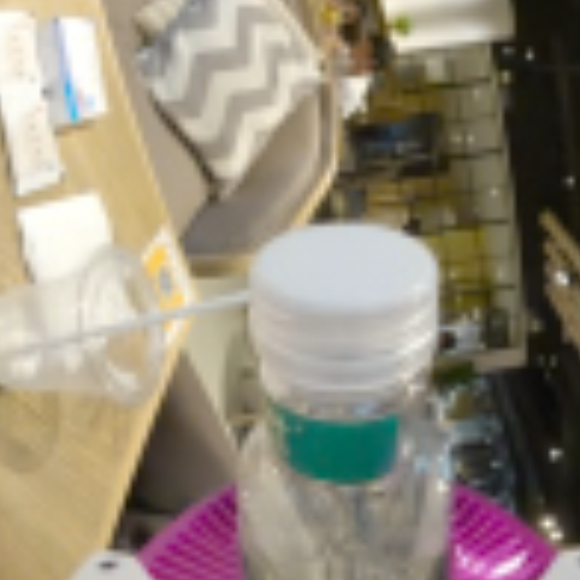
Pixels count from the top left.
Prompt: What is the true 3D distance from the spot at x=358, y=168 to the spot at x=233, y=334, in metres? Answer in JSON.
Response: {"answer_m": 3.579}

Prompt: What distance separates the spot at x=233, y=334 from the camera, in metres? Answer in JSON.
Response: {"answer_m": 2.715}

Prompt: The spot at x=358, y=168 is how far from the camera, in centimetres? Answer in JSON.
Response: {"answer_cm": 573.3}

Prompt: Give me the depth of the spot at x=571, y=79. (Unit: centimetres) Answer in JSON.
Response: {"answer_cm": 419.0}

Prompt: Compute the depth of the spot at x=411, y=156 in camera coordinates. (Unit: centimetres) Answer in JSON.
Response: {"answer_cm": 564.1}

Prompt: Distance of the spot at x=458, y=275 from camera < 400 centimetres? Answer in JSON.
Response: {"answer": false}

